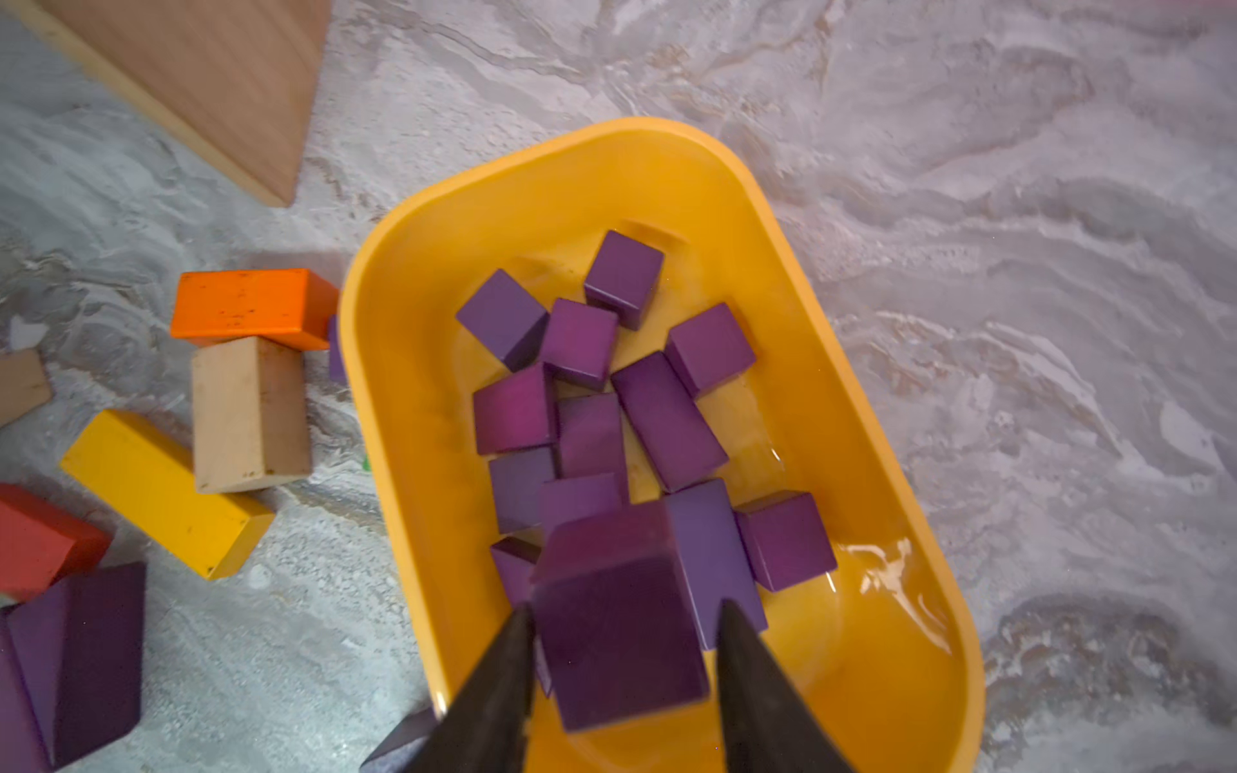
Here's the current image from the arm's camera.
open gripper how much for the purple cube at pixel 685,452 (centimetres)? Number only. 2.9
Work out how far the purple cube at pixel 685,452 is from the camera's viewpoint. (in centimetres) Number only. 18.7
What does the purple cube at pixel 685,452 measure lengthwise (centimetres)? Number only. 6.0
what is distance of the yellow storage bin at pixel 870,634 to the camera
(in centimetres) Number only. 17.7
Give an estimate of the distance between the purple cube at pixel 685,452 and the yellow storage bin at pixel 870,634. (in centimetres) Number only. 10.1
